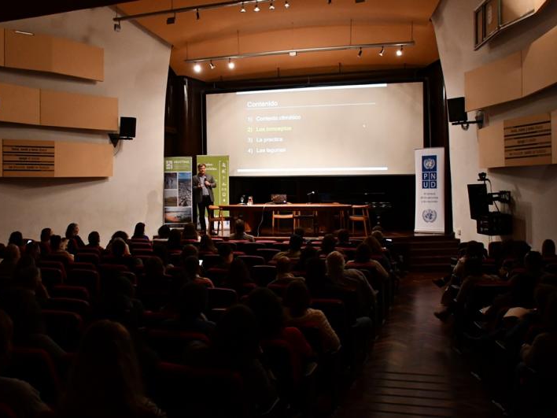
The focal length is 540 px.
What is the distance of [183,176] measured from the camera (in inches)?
467

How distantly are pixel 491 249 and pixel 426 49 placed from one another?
672 cm

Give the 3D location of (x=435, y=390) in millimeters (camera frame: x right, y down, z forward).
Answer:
(1123, 1296, 3918)

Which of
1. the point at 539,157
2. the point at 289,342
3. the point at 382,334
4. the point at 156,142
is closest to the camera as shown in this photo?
the point at 289,342

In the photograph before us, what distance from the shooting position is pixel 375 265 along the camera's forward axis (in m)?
5.45

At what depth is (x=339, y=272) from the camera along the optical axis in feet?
14.5

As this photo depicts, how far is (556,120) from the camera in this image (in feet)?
22.5

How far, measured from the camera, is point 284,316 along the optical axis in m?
2.78

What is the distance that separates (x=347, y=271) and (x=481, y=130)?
5.50 m

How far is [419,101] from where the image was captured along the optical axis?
12.6 meters

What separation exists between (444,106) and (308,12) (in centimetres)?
361

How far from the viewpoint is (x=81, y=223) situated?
9973 mm

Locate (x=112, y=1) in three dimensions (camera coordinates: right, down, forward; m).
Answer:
(-1.15, -1.44, 3.73)

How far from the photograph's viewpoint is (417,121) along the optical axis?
1261cm

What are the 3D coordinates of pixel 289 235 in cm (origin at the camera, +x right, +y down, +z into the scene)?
(22, 55, 1117)

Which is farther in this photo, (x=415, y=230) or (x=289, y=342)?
(x=415, y=230)

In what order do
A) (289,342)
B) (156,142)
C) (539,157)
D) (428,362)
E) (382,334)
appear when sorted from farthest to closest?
1. (156,142)
2. (539,157)
3. (382,334)
4. (428,362)
5. (289,342)

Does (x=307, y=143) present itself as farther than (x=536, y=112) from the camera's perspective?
Yes

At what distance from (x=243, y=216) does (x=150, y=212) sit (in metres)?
1.99

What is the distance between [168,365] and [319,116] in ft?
36.9

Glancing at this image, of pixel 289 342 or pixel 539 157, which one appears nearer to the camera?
pixel 289 342

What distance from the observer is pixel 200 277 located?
4440 mm

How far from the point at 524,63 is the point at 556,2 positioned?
942mm
